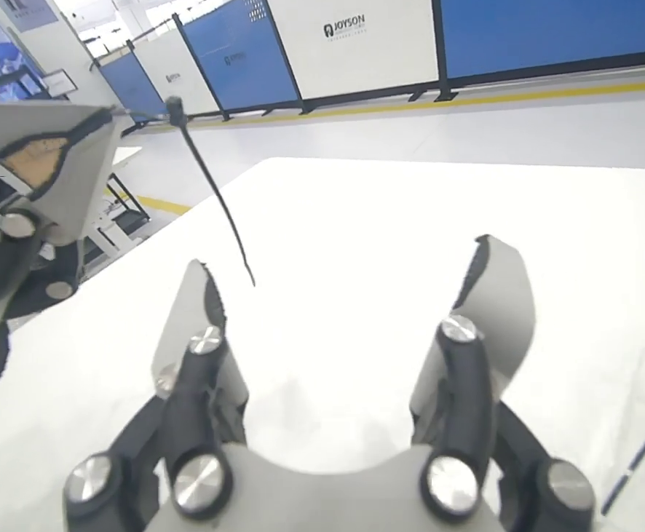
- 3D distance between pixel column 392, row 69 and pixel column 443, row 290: 2.45 m
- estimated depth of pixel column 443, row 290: 0.29 m
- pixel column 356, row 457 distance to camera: 0.21 m
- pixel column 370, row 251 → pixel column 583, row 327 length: 0.20 m
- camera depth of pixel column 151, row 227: 2.20 m
